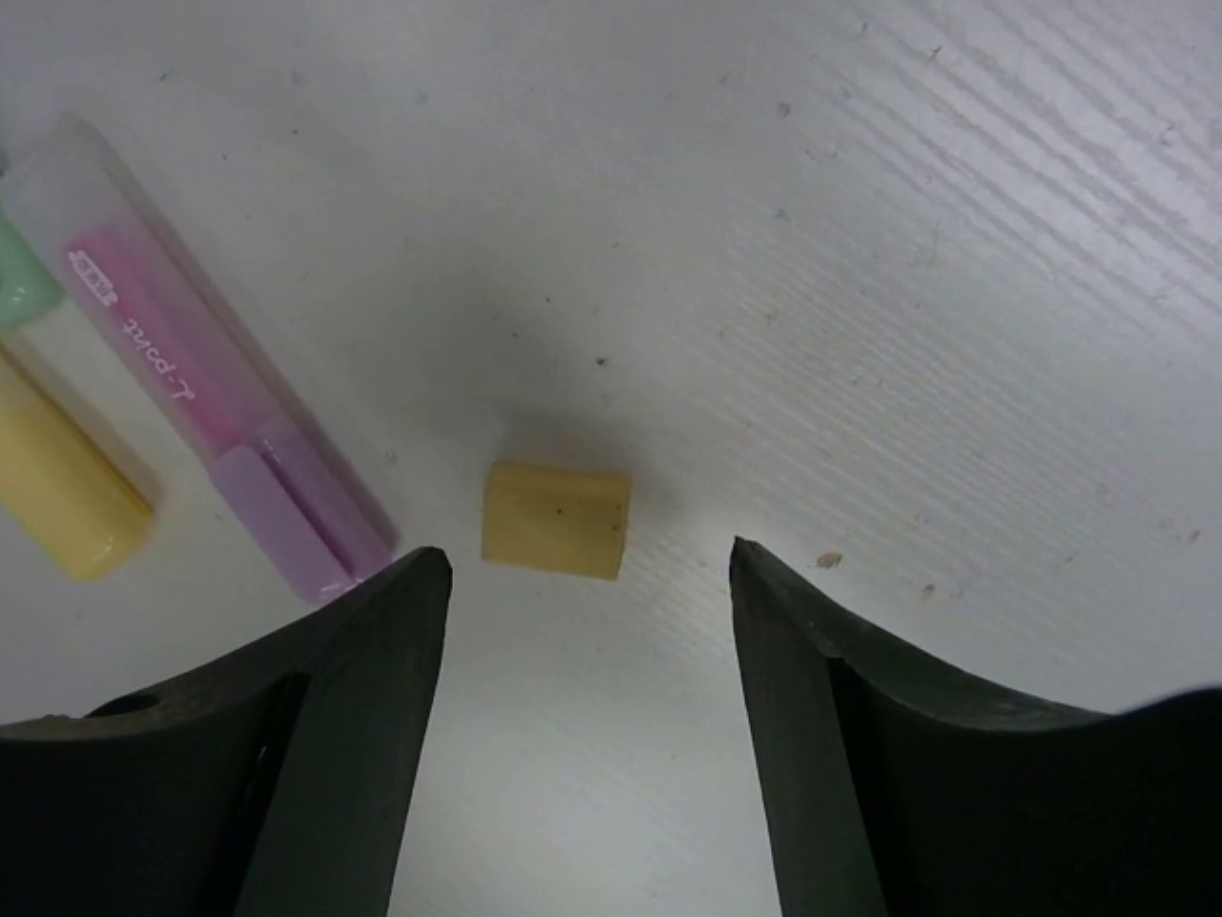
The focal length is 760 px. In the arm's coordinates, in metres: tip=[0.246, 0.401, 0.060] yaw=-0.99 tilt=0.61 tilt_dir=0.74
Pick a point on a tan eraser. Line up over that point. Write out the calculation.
Tan eraser: at (554, 520)
Going straight down, the gripper lands at: (601, 526)
Offset right in the picture ~ -0.010 m
Offset up in the picture ~ 0.001 m
Picture right, in the arm's axes = (cos(yaw), sin(yaw)) = (cos(-0.99), sin(-0.99)) = (0.549, -0.836)
Picture up, in the arm's axes = (-sin(yaw), cos(yaw)) = (0.836, 0.549)
Move = offset right * picture right + offset up * picture up = -0.010 * (0.549, -0.836) + 0.001 * (0.836, 0.549) = (-0.005, 0.009) m
New position = tip + move = (0.246, 0.401) + (-0.005, 0.009) = (0.241, 0.410) m
Length of the move = sqrt((-0.005)**2 + 0.009**2) = 0.010 m
Lined up already (within 0.02 m)? 0.010 < 0.02, so yes
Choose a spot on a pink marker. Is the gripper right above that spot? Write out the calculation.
Pink marker: at (65, 201)
Going straight down, the gripper lands at: (601, 526)
Offset right in the picture ~ -0.116 m
Offset up in the picture ~ 0.071 m
Picture right, in the arm's axes = (cos(yaw), sin(yaw)) = (cos(-0.99), sin(-0.99)) = (0.549, -0.836)
Picture up, in the arm's axes = (-sin(yaw), cos(yaw)) = (0.836, 0.549)
Move = offset right * picture right + offset up * picture up = -0.116 * (0.549, -0.836) + 0.071 * (0.836, 0.549) = (-0.004, 0.136) m
New position = tip + move = (0.246, 0.401) + (-0.004, 0.136) = (0.242, 0.537) m
Length of the move = sqrt((-0.004)**2 + 0.136**2) = 0.136 m
Lined up (within 0.02 m)? 0.136 >= 0.02, so no
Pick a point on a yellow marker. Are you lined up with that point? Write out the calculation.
Yellow marker: at (62, 488)
Going straight down, the gripper lands at: (601, 526)
Offset right in the picture ~ -0.128 m
Offset up in the picture ~ 0.007 m
Picture right, in the arm's axes = (cos(yaw), sin(yaw)) = (cos(-0.99), sin(-0.99)) = (0.549, -0.836)
Picture up, in the arm's axes = (-sin(yaw), cos(yaw)) = (0.836, 0.549)
Move = offset right * picture right + offset up * picture up = -0.128 * (0.549, -0.836) + 0.007 * (0.836, 0.549) = (-0.064, 0.111) m
New position = tip + move = (0.246, 0.401) + (-0.064, 0.111) = (0.182, 0.512) m
Length of the move = sqrt((-0.064)**2 + 0.111**2) = 0.128 m
Lined up (within 0.02 m)? 0.128 >= 0.02, so no
